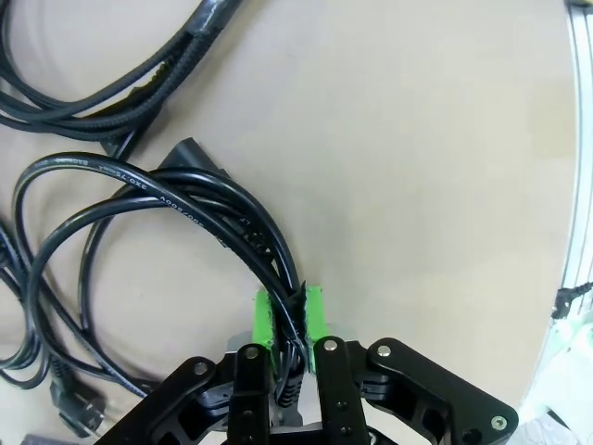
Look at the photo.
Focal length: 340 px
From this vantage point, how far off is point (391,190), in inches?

approx. 5.8 inches

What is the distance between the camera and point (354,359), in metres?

approx. 0.106 metres

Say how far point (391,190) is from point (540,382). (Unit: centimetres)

approx. 49.0 centimetres

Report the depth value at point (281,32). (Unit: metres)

approx. 0.123 metres

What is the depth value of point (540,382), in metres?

approx. 0.389 metres

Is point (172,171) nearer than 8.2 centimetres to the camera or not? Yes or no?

no

